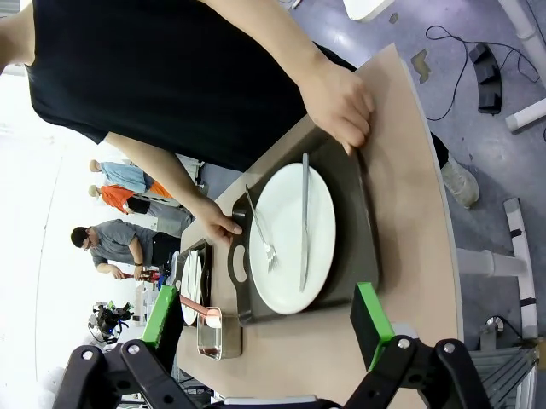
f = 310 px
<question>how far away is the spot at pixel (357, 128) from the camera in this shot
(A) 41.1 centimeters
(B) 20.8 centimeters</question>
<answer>(A)</answer>
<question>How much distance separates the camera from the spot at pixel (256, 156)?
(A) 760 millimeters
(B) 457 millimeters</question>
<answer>(A)</answer>
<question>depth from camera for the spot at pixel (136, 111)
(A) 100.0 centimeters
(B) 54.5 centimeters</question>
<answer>(B)</answer>
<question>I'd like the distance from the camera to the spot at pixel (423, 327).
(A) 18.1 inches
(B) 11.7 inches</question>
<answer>(B)</answer>
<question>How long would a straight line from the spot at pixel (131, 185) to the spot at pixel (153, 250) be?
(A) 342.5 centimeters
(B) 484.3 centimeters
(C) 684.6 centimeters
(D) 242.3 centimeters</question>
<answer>(D)</answer>
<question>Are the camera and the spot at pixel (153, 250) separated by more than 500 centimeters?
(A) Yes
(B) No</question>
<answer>(B)</answer>
